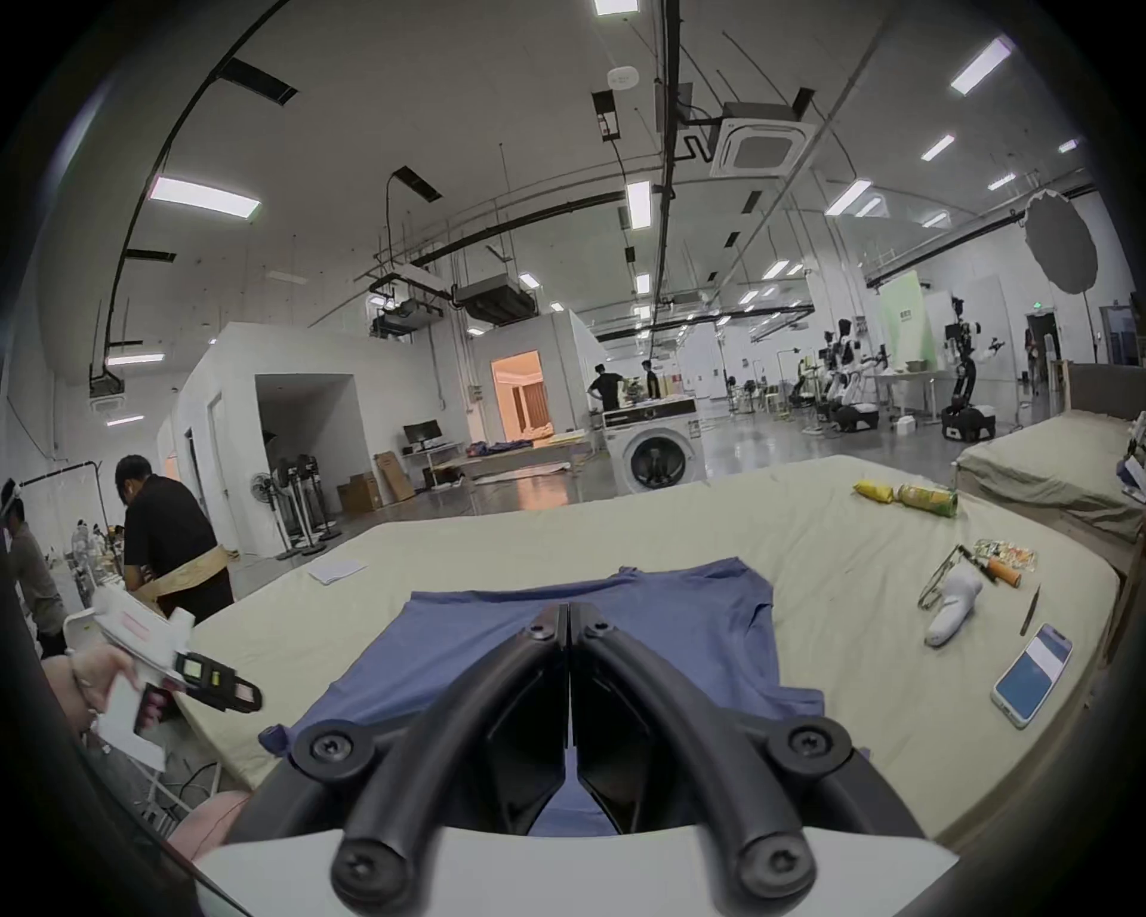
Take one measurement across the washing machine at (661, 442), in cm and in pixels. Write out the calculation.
Real size ~ 58.7 cm
Edge pixels: (609, 453), (700, 435)
Size in pixels = sqrt((700 - 609)**2 + (453 - 435)**2) = 93 px
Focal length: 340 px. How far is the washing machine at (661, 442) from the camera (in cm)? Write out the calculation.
Distance from the camera = focal length * real size / size in pixels = 340 * 58.7 / 93 = 214.6 cm
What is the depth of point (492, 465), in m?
2.118
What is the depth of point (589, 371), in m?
7.537
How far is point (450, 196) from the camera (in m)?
4.699
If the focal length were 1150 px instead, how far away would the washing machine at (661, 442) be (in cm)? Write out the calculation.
Distance from the camera = focal length * real size / size in pixels = 1150 * 58.7 / 93 = 725.9 cm
